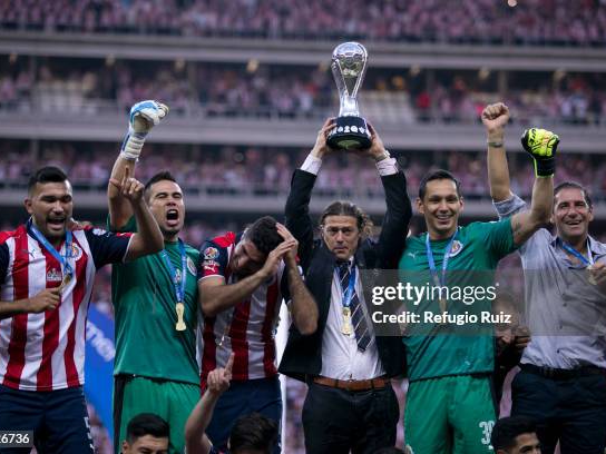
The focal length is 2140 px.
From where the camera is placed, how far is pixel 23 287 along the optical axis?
40.0 feet

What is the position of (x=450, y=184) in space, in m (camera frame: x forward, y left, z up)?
(12.92, -0.89, 0.26)

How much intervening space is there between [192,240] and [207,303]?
2054 inches

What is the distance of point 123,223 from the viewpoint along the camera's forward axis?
1291 cm

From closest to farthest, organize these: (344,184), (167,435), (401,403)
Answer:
(167,435)
(401,403)
(344,184)

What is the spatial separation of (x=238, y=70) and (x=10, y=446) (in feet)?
215

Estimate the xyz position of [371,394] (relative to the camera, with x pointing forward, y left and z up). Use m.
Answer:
(12.45, -0.40, -0.98)

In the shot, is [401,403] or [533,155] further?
[401,403]

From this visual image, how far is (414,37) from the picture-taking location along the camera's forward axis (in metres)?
77.1

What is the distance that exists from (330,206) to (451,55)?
63422mm

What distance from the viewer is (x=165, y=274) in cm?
1287

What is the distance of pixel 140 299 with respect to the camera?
1269 cm

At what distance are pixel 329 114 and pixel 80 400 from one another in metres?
60.7

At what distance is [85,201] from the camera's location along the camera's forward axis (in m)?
67.5

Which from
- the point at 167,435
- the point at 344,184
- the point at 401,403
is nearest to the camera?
the point at 167,435

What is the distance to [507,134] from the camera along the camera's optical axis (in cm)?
7283

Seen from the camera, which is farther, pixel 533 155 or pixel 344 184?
pixel 344 184

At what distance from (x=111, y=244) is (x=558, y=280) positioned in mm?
2787

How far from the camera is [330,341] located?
1279cm

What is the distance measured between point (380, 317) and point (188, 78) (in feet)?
211

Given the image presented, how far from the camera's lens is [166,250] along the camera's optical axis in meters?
13.1

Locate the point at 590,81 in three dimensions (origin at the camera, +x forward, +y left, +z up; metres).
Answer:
(79.40, -10.69, 5.40)

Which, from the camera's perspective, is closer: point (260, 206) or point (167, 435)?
point (167, 435)
